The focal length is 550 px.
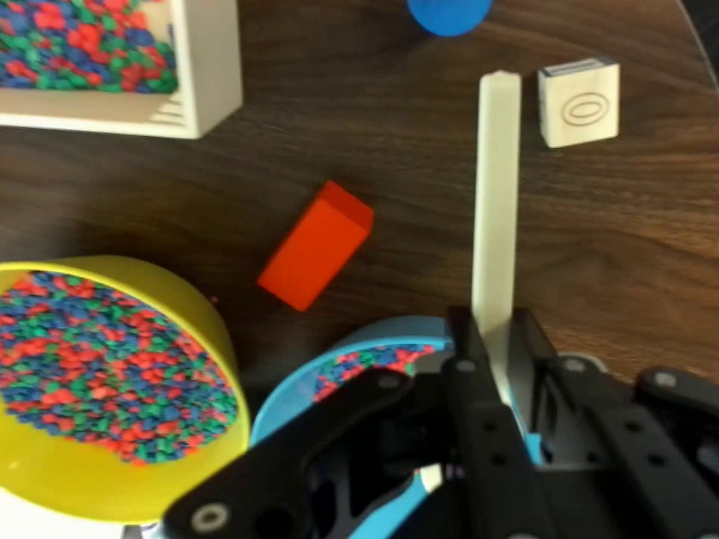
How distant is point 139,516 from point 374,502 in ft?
0.891

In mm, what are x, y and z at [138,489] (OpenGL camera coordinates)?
(-134, -135, -343)

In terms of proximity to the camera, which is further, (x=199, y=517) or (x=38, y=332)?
(x=38, y=332)

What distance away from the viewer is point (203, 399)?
0.333 metres

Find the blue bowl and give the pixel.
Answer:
(290, 405)

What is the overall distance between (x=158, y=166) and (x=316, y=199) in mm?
89

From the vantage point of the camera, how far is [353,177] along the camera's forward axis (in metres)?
0.286

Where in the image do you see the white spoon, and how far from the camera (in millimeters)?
(496, 195), 151 millimeters

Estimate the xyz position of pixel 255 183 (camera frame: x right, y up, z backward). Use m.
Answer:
(-0.054, 0.045, -0.293)

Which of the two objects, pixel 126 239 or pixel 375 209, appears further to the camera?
pixel 126 239

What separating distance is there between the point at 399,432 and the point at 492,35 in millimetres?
198

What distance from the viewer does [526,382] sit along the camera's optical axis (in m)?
0.142

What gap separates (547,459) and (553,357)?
0.024m

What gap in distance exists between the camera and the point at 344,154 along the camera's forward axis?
28.1cm

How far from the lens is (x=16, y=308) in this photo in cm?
30.9

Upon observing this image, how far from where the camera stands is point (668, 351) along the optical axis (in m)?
0.317

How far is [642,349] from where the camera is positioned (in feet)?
1.045

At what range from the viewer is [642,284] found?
11.73 inches

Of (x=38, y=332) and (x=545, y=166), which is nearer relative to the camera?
(x=545, y=166)
